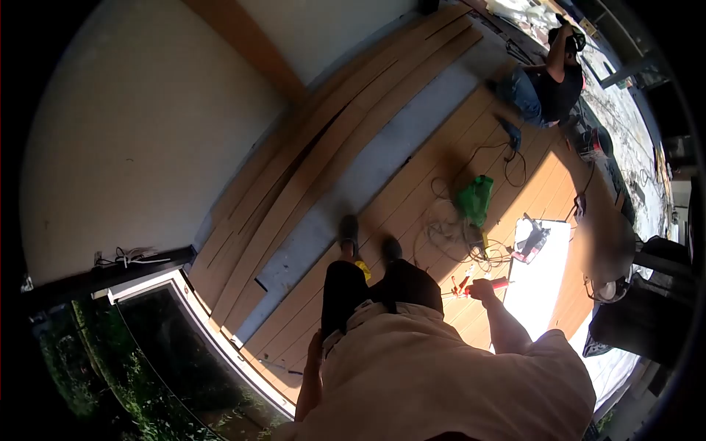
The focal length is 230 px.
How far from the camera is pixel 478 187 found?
1245mm

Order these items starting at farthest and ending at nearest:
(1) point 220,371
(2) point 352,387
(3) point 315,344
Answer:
(1) point 220,371 > (3) point 315,344 > (2) point 352,387

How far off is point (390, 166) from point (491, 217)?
76.4 centimetres

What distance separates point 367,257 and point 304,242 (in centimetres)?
45.5

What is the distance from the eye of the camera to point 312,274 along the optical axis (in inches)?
62.29

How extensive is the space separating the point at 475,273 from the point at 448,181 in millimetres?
657

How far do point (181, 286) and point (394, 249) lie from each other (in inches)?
78.84

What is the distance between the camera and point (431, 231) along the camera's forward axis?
142.1 cm

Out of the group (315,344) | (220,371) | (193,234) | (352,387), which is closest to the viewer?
(352,387)

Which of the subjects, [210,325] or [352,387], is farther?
[210,325]

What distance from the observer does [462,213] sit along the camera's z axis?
1.352m

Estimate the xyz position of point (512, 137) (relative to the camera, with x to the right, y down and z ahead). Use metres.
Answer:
(1.081, -0.639, 1.261)

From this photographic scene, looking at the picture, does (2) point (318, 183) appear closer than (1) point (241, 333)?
Yes

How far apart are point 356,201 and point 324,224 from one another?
264 mm

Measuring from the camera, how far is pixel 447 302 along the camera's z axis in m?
1.416

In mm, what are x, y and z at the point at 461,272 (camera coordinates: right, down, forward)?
(669, 307, 1393)

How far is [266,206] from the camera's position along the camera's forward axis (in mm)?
1492

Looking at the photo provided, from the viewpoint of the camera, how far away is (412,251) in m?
1.447

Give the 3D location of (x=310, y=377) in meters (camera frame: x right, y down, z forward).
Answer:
(-0.136, 0.407, 0.503)

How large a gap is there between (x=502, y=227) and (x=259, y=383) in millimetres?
2473

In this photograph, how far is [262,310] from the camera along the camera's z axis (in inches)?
64.63

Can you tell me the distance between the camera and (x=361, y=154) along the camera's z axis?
1429 mm
